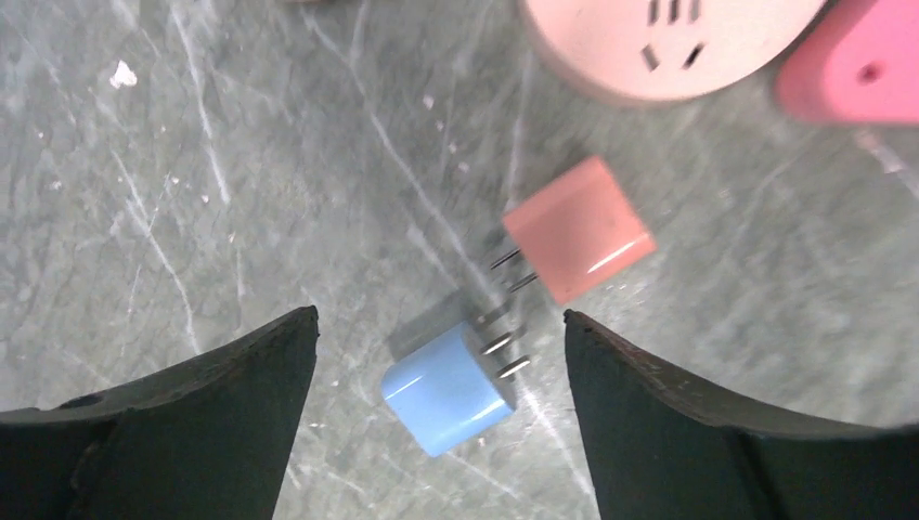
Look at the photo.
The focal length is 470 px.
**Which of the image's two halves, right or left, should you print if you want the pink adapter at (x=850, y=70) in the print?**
right

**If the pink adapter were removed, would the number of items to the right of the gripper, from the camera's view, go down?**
yes

